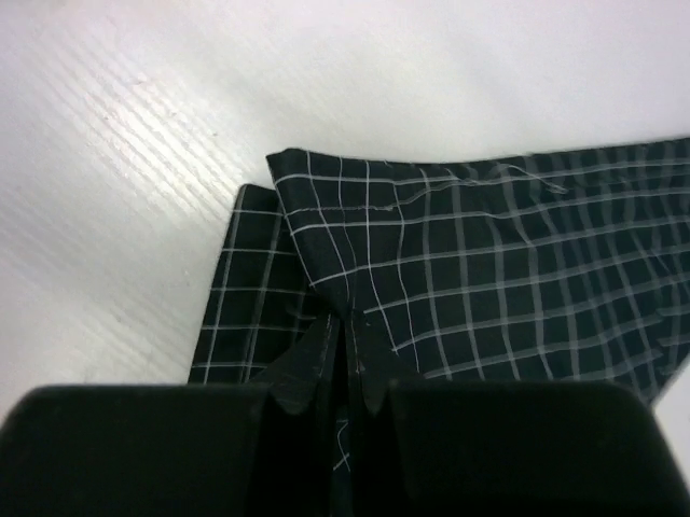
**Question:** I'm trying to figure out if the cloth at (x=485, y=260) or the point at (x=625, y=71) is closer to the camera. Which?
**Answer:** The cloth at (x=485, y=260)

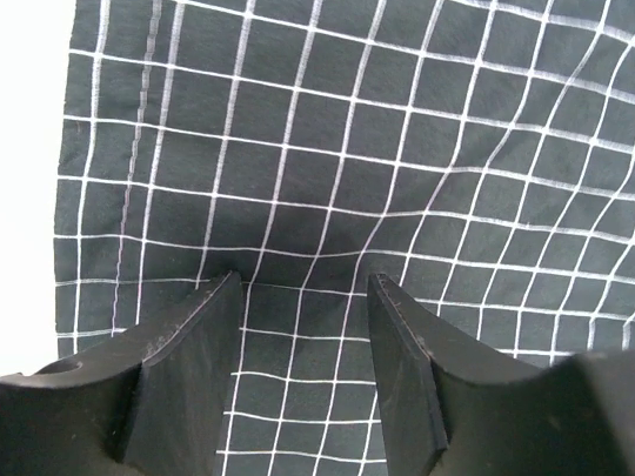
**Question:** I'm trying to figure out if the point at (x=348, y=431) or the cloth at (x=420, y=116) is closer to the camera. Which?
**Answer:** The cloth at (x=420, y=116)

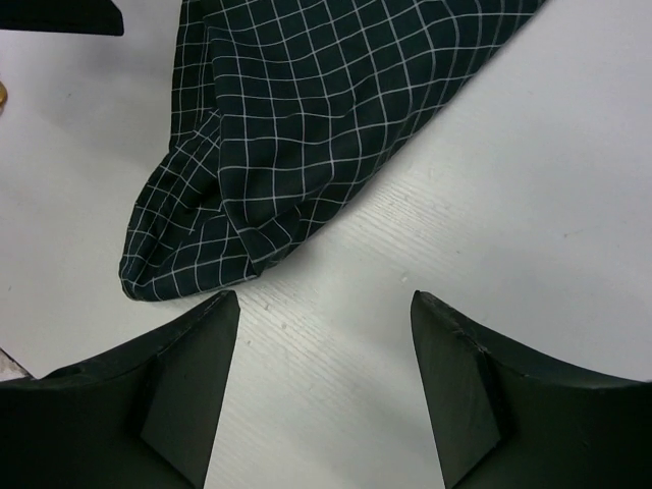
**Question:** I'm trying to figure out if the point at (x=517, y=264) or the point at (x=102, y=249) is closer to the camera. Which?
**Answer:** The point at (x=517, y=264)

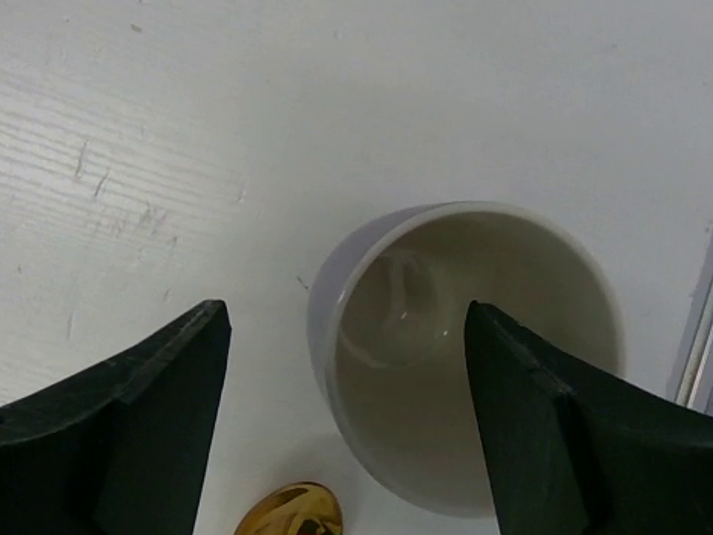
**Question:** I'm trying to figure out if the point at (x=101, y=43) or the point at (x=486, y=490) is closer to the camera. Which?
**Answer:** The point at (x=486, y=490)

